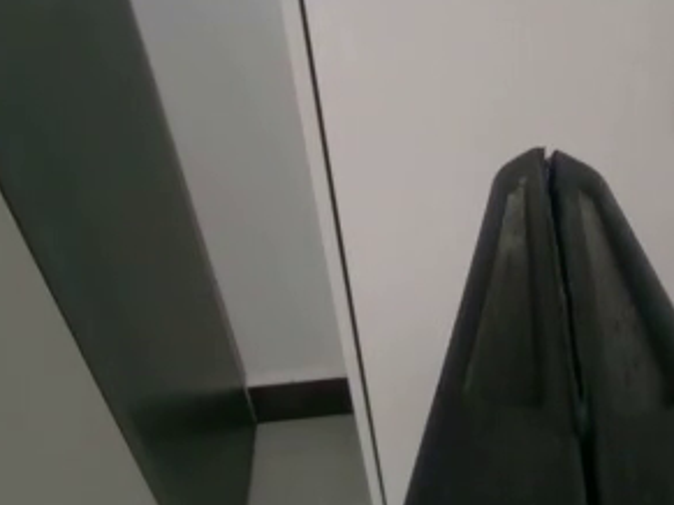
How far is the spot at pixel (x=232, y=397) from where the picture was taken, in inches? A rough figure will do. 35 inches
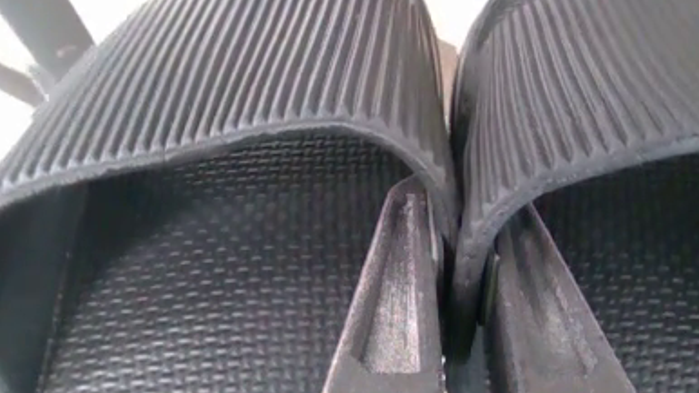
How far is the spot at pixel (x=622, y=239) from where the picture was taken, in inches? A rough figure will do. 5 inches
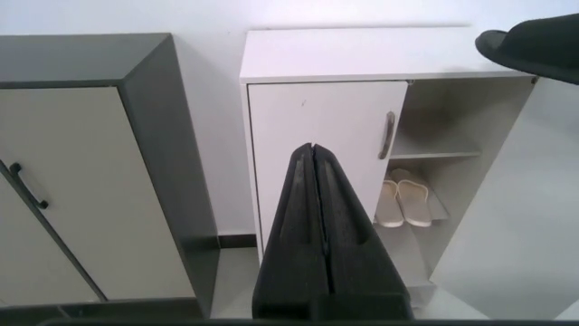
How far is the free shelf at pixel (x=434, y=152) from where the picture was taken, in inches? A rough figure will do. 23 inches
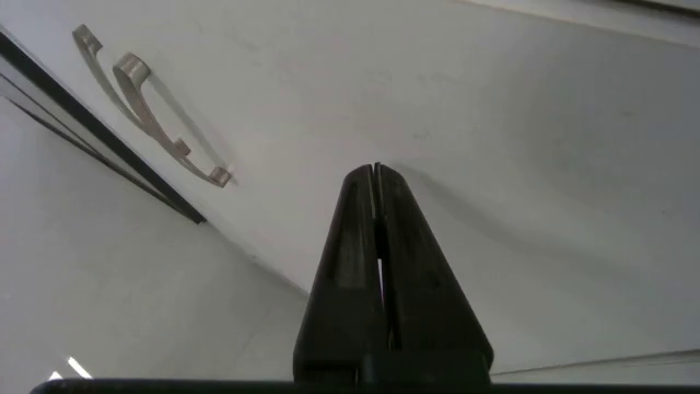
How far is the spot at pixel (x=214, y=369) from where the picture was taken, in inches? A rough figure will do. 29 inches
